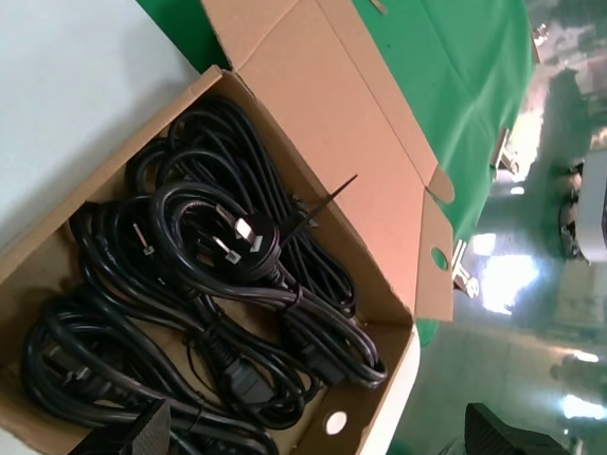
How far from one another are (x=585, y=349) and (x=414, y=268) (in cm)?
386.9

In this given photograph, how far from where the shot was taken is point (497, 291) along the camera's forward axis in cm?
238.8

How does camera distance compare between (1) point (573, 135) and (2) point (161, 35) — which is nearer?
(2) point (161, 35)

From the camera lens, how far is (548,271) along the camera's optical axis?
290.6 cm

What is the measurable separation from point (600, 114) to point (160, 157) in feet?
15.281

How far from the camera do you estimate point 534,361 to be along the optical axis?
2695 mm

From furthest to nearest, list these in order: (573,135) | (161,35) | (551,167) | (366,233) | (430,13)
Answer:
(573,135)
(551,167)
(430,13)
(366,233)
(161,35)

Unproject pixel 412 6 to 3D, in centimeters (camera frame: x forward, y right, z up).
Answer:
(47.0, 12.2, 24.8)

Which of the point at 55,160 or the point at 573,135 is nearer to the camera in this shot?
the point at 55,160

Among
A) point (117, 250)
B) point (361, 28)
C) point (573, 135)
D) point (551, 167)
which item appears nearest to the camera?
point (117, 250)

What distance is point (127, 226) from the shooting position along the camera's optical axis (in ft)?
0.718

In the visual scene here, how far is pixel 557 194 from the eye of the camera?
307.2cm

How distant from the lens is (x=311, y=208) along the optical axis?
291 millimetres

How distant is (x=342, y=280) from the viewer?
0.322 m

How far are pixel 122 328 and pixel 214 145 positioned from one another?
0.394 feet

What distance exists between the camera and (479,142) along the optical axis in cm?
56.9

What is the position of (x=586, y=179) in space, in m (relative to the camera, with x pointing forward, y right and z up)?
(3.028, 2.041, 0.348)

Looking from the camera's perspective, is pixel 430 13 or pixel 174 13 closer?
pixel 174 13

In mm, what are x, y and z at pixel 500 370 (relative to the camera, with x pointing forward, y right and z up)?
(2362, 1120, -818)

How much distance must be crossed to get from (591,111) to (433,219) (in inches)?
163.28

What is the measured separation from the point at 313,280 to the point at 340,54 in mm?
208

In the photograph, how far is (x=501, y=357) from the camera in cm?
237.5

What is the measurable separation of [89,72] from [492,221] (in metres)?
2.446
